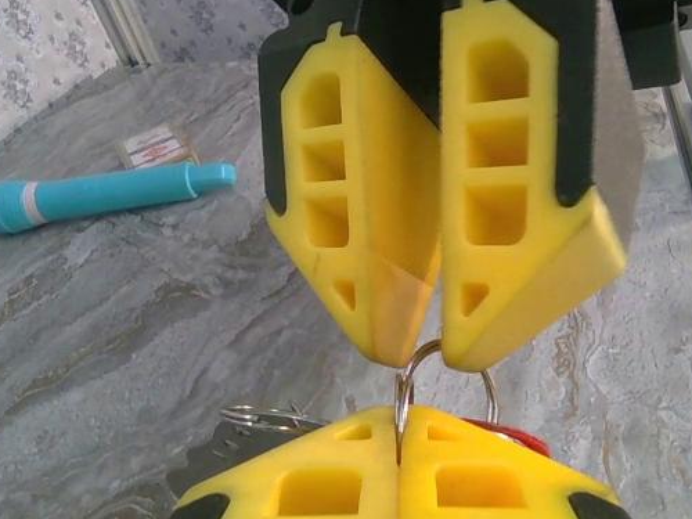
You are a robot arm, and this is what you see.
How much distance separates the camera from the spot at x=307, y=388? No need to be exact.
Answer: about 32 centimetres
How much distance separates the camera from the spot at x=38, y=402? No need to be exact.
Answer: about 35 centimetres
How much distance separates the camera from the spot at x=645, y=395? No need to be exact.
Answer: about 27 centimetres
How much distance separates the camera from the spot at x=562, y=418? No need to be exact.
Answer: about 27 centimetres
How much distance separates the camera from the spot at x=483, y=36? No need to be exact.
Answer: about 8 centimetres
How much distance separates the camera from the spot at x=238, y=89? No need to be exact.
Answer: about 64 centimetres
